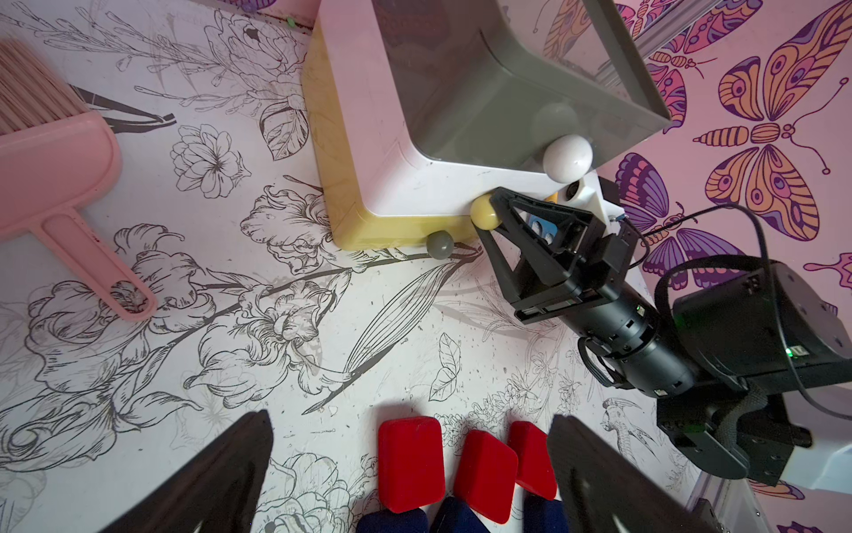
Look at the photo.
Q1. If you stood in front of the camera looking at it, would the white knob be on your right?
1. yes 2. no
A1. 2. no

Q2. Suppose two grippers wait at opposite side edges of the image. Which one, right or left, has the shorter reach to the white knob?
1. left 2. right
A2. 2. right

